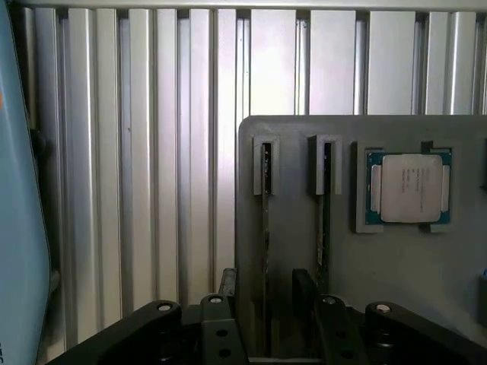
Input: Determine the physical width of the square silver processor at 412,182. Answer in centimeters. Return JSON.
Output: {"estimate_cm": 3.8}
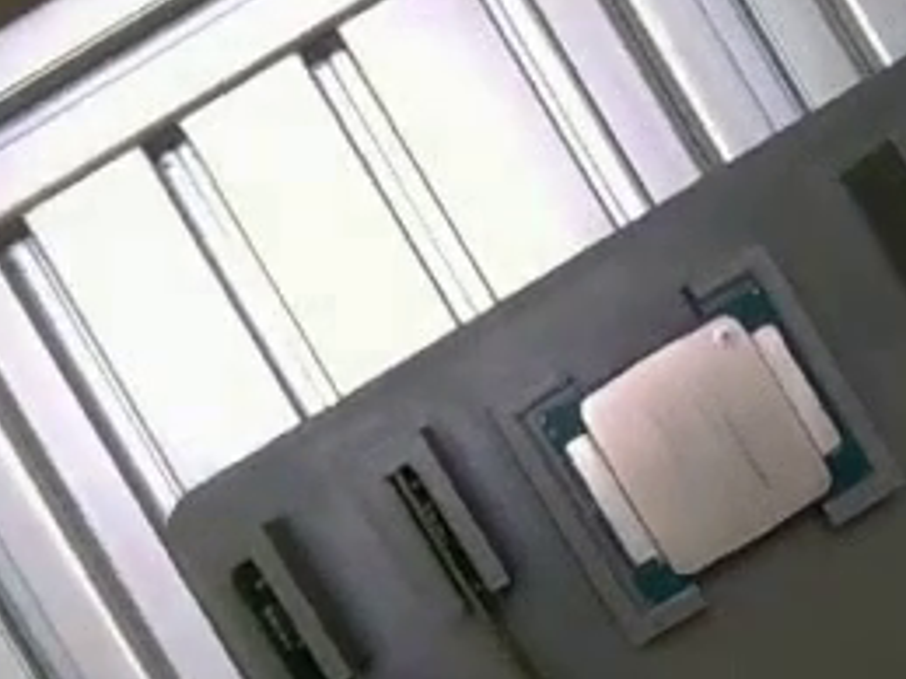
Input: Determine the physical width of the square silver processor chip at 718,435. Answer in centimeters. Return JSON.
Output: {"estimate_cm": 4.8}
